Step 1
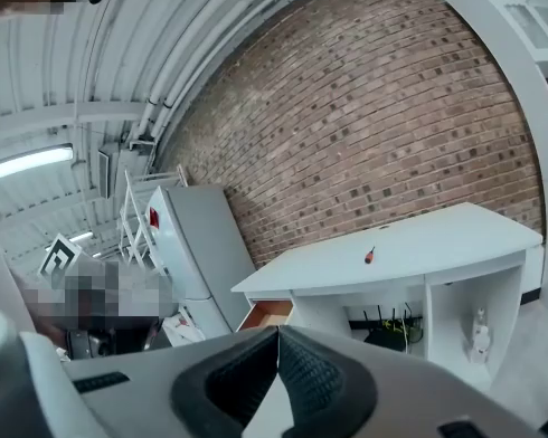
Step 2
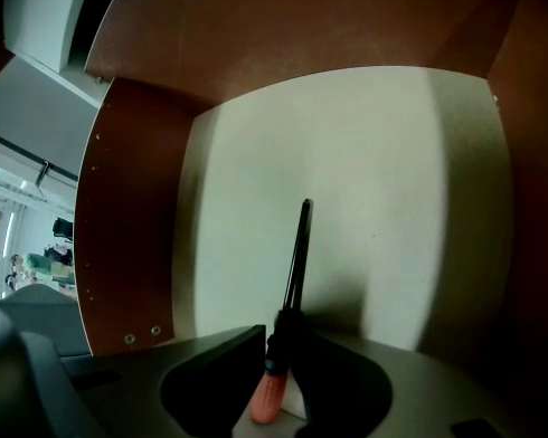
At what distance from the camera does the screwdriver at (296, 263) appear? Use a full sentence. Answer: The z-distance from the camera to the screwdriver at (296, 263) is 10 centimeters.
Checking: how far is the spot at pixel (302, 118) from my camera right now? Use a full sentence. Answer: In camera coordinates, the spot at pixel (302, 118) has a depth of 10 centimeters.
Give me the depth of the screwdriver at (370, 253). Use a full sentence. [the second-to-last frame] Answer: The range from the camera to the screwdriver at (370, 253) is 55 centimeters.
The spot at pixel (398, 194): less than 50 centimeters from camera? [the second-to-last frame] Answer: No.
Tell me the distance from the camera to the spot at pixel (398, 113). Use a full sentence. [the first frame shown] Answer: The distance from the camera to the spot at pixel (398, 113) is 73 centimeters.
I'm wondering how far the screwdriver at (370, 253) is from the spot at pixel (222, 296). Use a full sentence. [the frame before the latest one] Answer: The vector from the spot at pixel (222, 296) to the screwdriver at (370, 253) has a length of 104 centimeters.
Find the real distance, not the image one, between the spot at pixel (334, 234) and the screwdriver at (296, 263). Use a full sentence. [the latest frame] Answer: Going straight from the spot at pixel (334, 234) to the screwdriver at (296, 263) covers 3 centimeters.
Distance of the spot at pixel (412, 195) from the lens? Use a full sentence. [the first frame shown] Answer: By my estimate, the spot at pixel (412, 195) is 78 centimeters from the camera.
